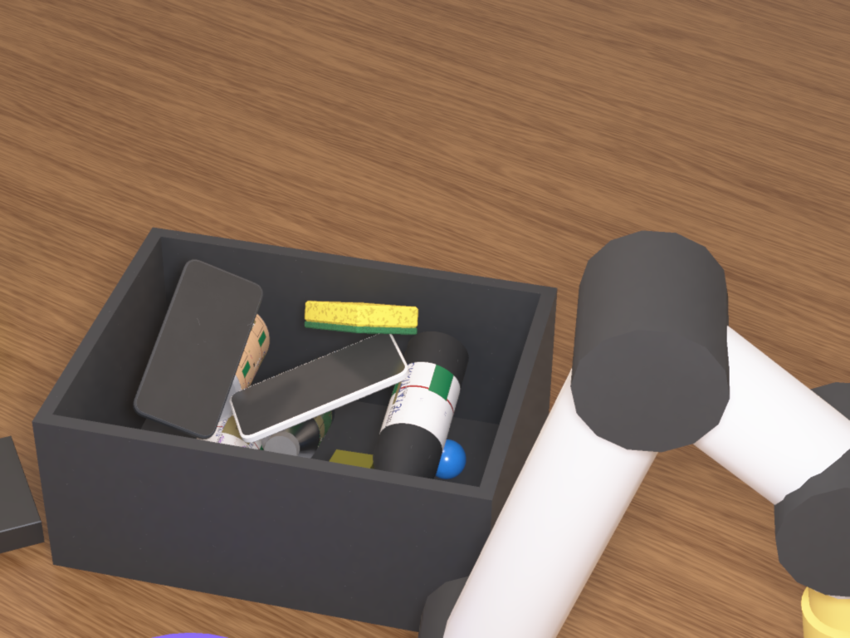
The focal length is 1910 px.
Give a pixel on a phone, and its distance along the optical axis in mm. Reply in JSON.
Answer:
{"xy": [198, 350], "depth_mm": 1727}

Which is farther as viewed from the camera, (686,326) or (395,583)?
(395,583)

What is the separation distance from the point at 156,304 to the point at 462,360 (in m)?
0.310

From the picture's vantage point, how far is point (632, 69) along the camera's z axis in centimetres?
244.8

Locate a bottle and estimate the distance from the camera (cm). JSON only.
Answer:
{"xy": [422, 406], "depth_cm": 173.3}

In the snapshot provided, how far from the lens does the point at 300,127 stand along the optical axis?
91.54 inches

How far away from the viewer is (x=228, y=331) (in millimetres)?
1743

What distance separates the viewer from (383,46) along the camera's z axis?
2487mm

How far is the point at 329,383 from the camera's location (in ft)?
5.620

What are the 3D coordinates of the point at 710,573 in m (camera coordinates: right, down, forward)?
(0.259, 0.230, 1.728)

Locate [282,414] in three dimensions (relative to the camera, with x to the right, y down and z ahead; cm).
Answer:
(-12.7, 8.5, 169.5)

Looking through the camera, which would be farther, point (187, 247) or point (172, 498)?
point (187, 247)

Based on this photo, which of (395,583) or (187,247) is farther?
(187,247)

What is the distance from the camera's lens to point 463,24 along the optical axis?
8.320 ft

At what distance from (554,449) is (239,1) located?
140.2cm

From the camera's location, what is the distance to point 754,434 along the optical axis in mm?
1275

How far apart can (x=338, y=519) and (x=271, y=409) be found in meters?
0.148

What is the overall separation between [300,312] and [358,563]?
0.319 m

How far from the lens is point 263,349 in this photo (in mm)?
1819
